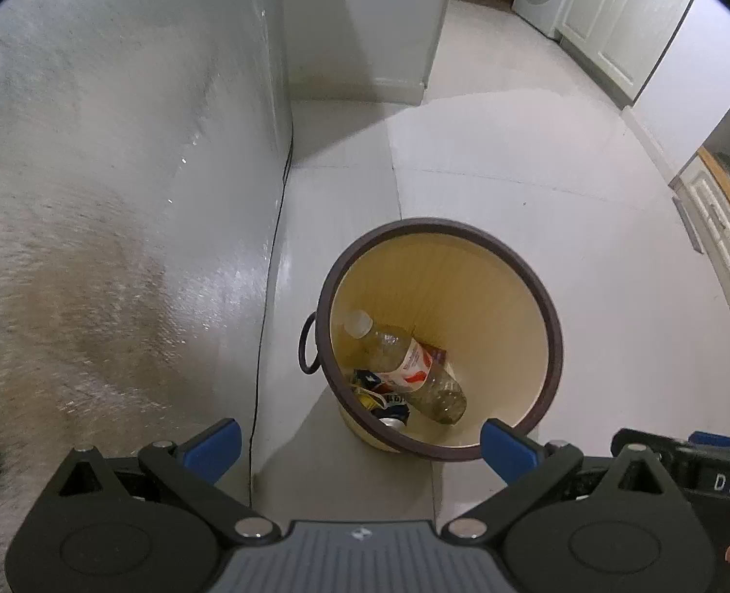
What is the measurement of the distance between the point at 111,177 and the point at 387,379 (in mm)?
384

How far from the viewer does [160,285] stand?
0.214 meters

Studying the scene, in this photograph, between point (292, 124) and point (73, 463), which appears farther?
point (292, 124)

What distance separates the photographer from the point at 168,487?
66 millimetres

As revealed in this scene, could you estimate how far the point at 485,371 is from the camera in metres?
0.469

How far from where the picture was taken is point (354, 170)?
76.6 cm

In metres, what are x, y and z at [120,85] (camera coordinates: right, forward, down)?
(-0.124, 0.131, -0.114)

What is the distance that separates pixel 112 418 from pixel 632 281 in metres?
1.001

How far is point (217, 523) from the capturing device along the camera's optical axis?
2.22 inches

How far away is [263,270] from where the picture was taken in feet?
1.774

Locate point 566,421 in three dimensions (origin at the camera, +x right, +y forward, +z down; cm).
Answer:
(36.6, 55.4, 21.5)

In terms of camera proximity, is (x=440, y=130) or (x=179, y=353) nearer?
(x=179, y=353)

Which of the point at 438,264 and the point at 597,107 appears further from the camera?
the point at 597,107

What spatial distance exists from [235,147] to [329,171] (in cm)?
40.7

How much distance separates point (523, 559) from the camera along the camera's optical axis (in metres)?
0.044

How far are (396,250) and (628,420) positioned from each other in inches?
23.88

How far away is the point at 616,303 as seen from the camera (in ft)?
2.272

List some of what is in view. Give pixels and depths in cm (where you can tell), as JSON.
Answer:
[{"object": "red-and-white label", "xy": [410, 366], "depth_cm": 44.2}, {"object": "crushed blue can", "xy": [385, 401], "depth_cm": 49.0}, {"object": "black cable", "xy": [257, 380]}, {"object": "washing machine", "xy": [538, 4]}, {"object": "pale sofa", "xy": [95, 202], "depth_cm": 13.3}]
